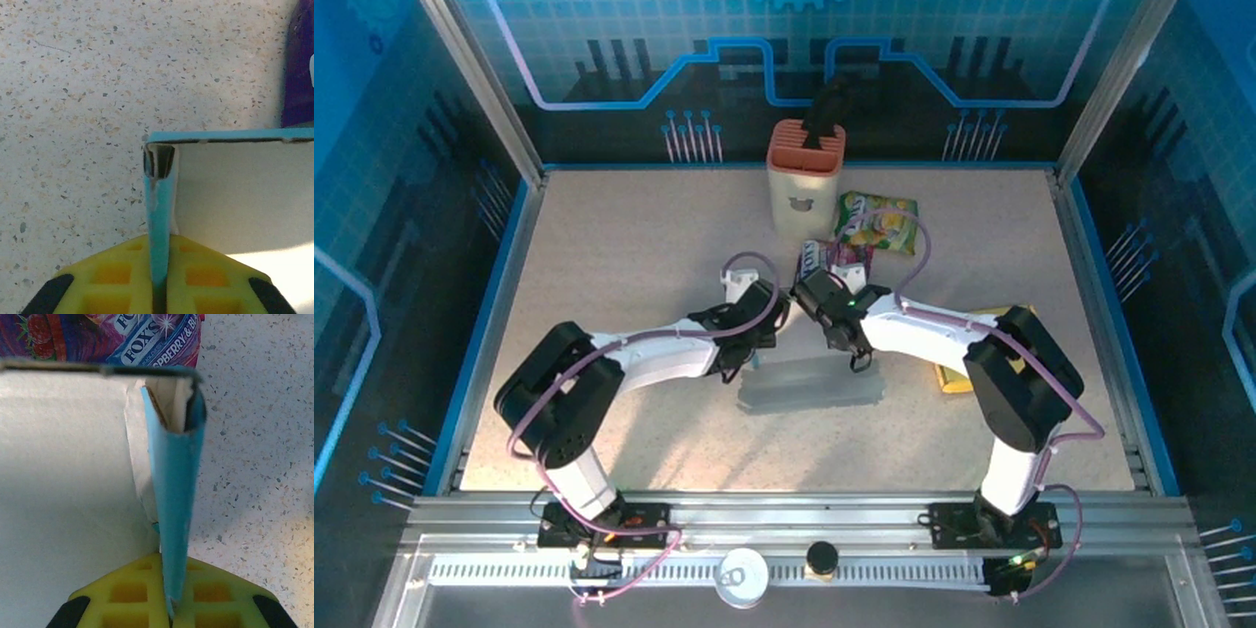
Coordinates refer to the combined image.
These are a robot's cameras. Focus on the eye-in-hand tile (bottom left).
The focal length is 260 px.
(1) Measure how far the purple sweet packet at (101, 337) sits above or below the gripper's centerline in the wrist view.
[A] 3 inches down [B] 3 inches up
Solution: B
(2) How far away does the purple sweet packet at (101, 337) sit from the point where this was shot?
[A] 3 inches [B] 10 inches [C] 5 inches
Solution: C
